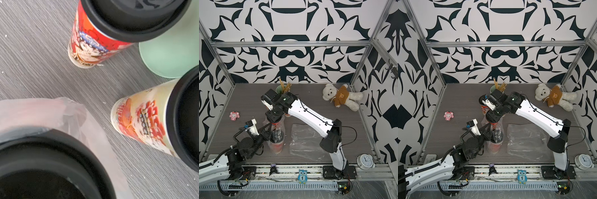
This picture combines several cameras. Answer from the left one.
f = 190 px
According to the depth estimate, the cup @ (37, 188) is 8 centimeters from the camera.
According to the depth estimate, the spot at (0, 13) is 29 centimeters from the camera.
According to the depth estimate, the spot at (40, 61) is 31 centimeters from the camera.
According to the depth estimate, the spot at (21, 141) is 8 centimeters from the camera.
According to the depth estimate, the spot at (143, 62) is 36 centimeters from the camera.
